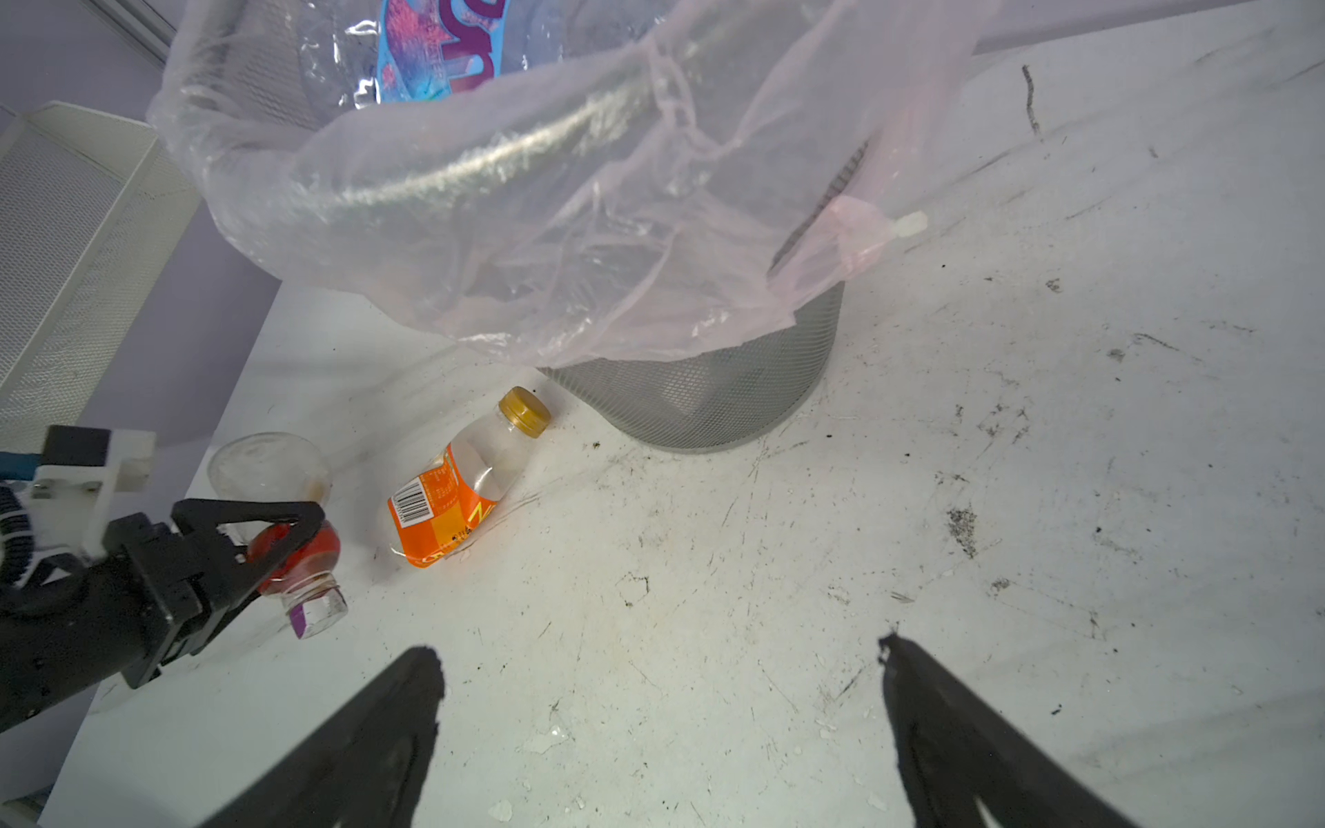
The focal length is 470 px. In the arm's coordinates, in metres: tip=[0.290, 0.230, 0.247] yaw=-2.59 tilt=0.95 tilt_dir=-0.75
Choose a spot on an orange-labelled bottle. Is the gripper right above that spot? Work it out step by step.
Orange-labelled bottle: pixel (459, 495)
Spot straight below the gripper: (777, 641)
Gap right in the picture ≈ -0.227 m
Gap up in the picture ≈ 0.096 m
Picture right, in the arm's axes = (cos(yaw), sin(yaw)) = (cos(-2.59), sin(-2.59)) = (-0.852, -0.524)
Picture up, in the arm's axes = (-sin(yaw), cos(yaw)) = (0.524, -0.852)
Move = gap right × picture right + gap up × picture up = -0.227 × (-0.852, -0.524) + 0.096 × (0.524, -0.852) = (0.244, 0.037) m
New position = tip + move = (0.290, 0.230) + (0.244, 0.037) = (0.534, 0.267) m
Length of the move = √(0.244² + 0.037²) = 0.247 m
Lined up (within 0.02 m)? 0.247 ≥ 0.02, so no
